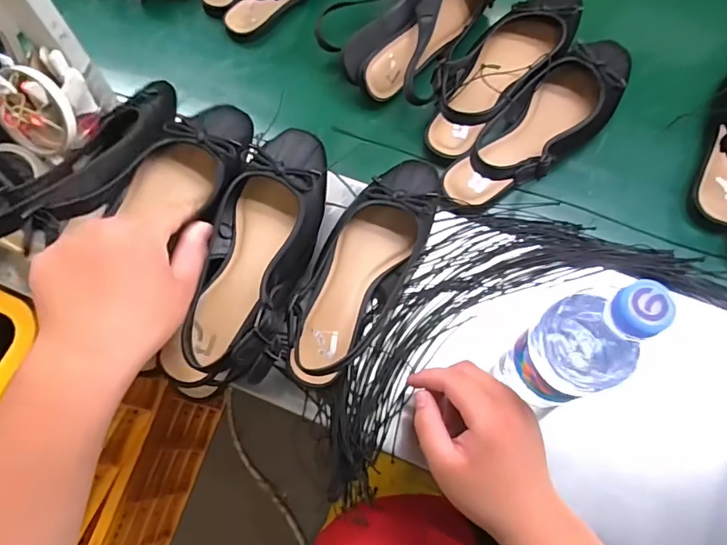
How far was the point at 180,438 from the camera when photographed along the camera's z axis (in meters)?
1.00

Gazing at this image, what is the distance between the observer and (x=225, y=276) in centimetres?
42.4

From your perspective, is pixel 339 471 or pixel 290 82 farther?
pixel 290 82

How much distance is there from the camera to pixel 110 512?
773 mm

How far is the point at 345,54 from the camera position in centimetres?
55.8

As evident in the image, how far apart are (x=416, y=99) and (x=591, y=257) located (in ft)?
0.84

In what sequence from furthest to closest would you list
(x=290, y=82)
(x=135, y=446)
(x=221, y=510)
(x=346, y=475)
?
(x=221, y=510) → (x=135, y=446) → (x=290, y=82) → (x=346, y=475)

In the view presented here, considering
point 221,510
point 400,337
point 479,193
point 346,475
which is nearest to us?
point 346,475

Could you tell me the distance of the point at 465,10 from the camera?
2.010 ft

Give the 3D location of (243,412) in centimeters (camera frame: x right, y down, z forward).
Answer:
(-29.0, 33.9, 118.4)

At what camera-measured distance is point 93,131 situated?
0.50 metres

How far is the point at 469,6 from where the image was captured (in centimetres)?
61.5

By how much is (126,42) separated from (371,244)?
444mm

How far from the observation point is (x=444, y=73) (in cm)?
52.0

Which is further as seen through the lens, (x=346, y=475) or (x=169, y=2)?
(x=169, y=2)

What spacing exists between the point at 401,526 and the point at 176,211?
0.37 m

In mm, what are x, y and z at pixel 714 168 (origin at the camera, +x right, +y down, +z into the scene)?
(381, -113, 531)

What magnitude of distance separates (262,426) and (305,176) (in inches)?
34.84

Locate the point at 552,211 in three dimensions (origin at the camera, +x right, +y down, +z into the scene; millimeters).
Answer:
(206, -67, 534)

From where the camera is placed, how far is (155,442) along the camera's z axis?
87.5 cm

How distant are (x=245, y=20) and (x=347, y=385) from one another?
47.5cm

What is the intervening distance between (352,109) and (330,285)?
24.9 centimetres

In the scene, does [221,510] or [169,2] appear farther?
[221,510]
